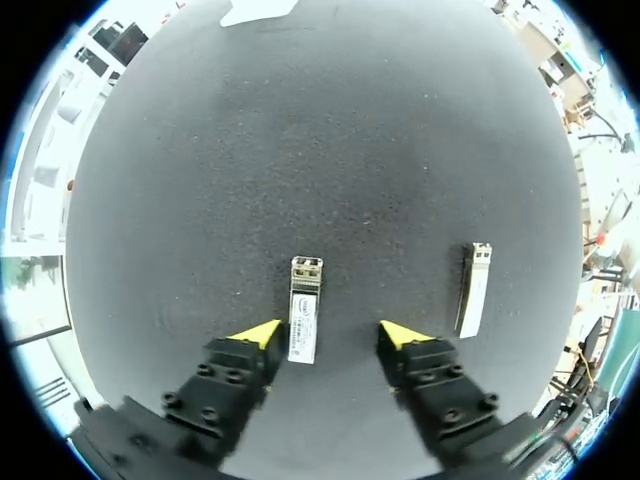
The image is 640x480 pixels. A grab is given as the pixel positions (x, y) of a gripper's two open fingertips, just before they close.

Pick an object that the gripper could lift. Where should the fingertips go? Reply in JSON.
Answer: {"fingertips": [[451, 283], [488, 294]]}

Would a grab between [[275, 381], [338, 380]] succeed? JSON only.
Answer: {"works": false, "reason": "misses"}

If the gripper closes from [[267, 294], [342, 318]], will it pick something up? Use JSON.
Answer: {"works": true}

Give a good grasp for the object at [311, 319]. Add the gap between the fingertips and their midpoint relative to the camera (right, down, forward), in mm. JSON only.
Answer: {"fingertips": [[269, 309], [339, 316]], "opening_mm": 36, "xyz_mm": [-13, 35, 102]}

